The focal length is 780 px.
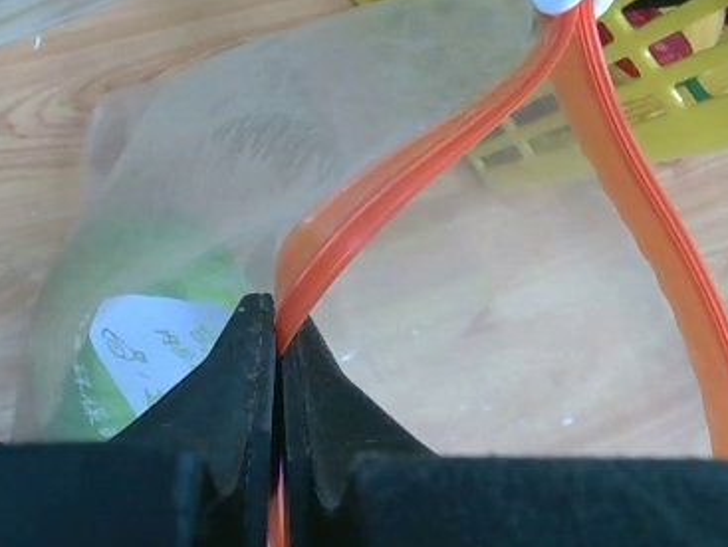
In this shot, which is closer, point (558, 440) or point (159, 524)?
point (159, 524)

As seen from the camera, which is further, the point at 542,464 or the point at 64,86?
the point at 64,86

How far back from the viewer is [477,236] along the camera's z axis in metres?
0.43

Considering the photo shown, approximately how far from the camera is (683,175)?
1.570 feet

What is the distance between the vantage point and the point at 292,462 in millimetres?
80

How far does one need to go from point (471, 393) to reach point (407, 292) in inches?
2.42

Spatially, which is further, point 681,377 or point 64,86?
point 681,377

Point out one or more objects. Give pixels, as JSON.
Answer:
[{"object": "orange-red zipper strip", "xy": [637, 201]}]

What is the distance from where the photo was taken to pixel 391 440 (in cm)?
8.7

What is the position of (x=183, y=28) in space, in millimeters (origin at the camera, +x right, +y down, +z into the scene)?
(-93, -127, 388)

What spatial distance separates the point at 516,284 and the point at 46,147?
25.5cm

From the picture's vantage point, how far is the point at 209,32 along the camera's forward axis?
39.3cm

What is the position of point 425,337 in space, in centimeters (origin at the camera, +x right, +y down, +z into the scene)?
(3.1, 3.3, 41.0)

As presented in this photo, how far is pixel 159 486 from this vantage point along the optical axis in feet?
0.12

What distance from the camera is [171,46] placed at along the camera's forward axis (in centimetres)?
38.5

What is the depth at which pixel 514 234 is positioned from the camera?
43.5 centimetres

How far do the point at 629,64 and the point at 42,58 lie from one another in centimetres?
26.6

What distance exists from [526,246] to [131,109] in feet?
0.73
